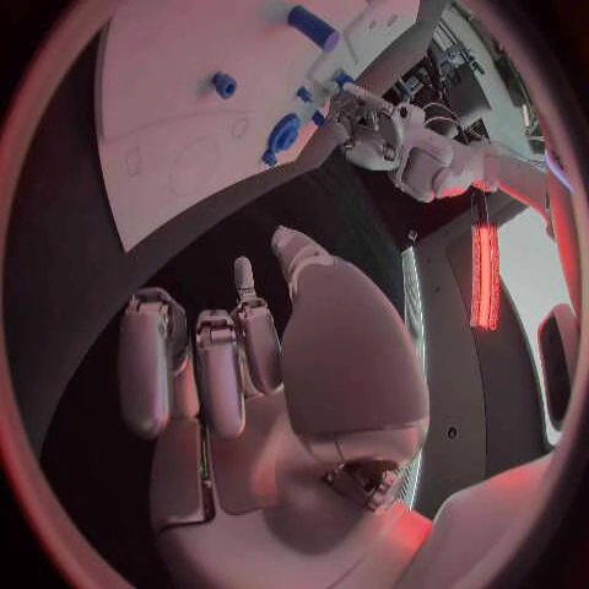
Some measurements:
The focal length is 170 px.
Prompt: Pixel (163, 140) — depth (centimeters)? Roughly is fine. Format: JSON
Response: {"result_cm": 8}

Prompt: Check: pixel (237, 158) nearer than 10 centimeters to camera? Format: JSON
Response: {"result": false}

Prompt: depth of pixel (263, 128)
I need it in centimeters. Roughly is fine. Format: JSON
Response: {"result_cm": 18}

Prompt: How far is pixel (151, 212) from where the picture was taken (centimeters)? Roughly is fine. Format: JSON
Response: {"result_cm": 13}

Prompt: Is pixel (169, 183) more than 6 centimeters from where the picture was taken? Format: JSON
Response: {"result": true}

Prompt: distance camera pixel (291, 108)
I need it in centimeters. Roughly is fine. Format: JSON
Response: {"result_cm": 18}

